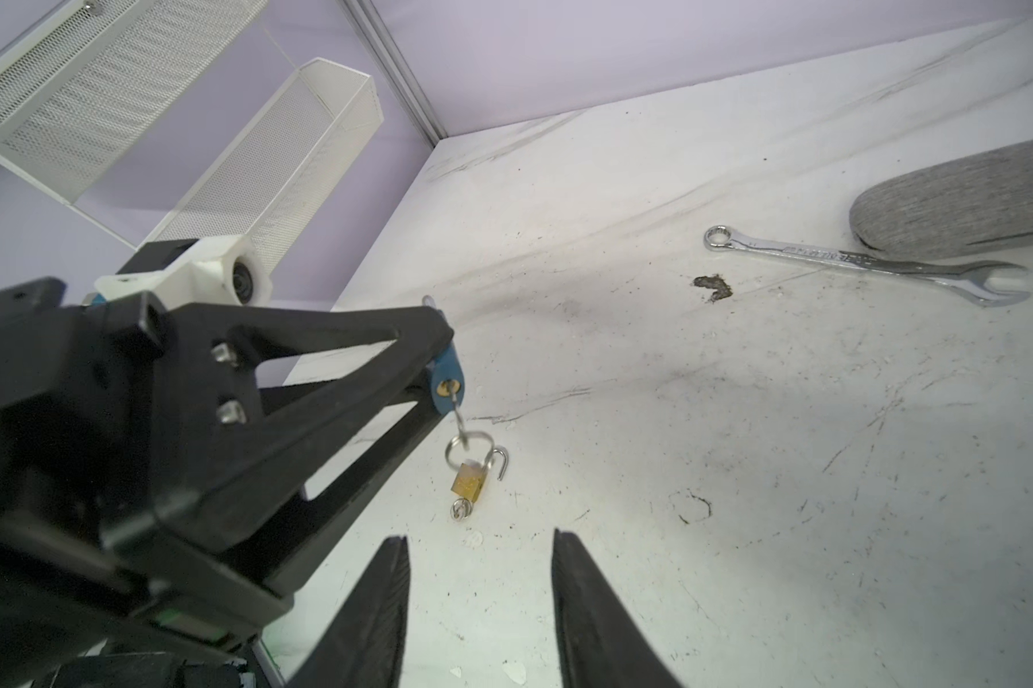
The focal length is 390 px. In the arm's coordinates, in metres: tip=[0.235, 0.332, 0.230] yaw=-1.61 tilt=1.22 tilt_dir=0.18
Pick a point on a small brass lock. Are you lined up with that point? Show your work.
Small brass lock: at (469, 479)
Where the gripper would land if lowered straight down: (648, 624)
Gap right in the picture ≈ -0.119 m
Gap up in the picture ≈ 0.101 m
Picture right, in the arm's axes = (cos(yaw), sin(yaw)) = (cos(-1.61), sin(-1.61)) = (-0.039, -0.999)
Picture up, in the arm's axes = (-sin(yaw), cos(yaw)) = (0.999, -0.039)
Move = gap right × picture right + gap up × picture up = -0.119 × (-0.039, -0.999) + 0.101 × (0.999, -0.039) = (0.106, 0.115) m
Target = tip + move = (0.235, 0.332) + (0.106, 0.115) = (0.341, 0.447) m
Distance to move = √(0.106² + 0.115²) = 0.156 m
Lined up (within 0.02 m)? 0.156 ≥ 0.02, so no
